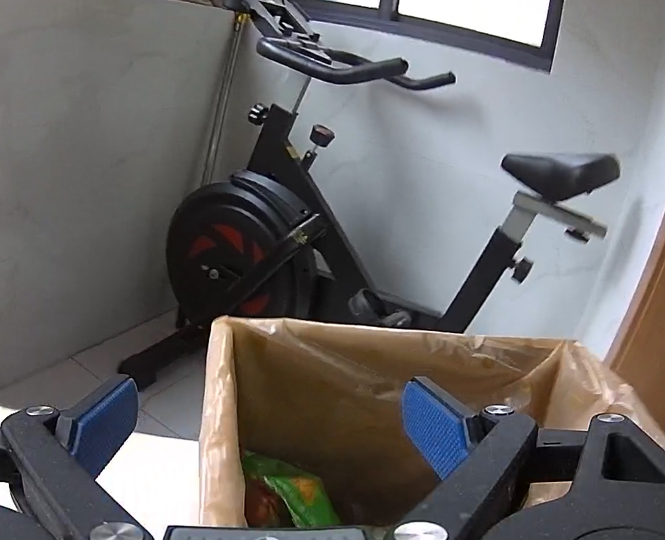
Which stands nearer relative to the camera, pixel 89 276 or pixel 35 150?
pixel 35 150

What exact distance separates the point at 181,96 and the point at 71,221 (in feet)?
1.304

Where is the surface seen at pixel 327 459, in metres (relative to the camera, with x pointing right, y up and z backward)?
(-0.002, -0.136, -0.353)

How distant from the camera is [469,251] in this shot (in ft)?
4.233

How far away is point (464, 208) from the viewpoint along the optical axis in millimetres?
1266

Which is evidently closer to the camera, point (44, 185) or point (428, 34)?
point (44, 185)

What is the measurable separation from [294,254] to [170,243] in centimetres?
30.6

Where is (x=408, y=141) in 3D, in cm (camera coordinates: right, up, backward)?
(19.7, 32.5, -128.4)

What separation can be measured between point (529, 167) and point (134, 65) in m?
0.827

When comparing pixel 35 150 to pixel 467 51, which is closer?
pixel 35 150

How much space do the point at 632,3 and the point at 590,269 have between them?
0.634 metres

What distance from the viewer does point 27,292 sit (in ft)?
3.172

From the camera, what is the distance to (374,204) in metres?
1.377

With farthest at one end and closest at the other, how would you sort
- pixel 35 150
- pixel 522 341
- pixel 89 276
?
pixel 89 276
pixel 35 150
pixel 522 341

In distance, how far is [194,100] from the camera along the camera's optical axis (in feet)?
3.885

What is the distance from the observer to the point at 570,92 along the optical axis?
105.7 centimetres

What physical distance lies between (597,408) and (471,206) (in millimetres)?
991

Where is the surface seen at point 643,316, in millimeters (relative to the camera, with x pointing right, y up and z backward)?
(407, -60, -581)

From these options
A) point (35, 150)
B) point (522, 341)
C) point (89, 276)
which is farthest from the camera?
point (89, 276)

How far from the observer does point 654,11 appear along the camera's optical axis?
2.926ft

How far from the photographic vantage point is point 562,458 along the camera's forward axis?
0.306ft

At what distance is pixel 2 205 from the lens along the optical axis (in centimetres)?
84.2

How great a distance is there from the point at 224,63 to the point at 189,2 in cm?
18.9
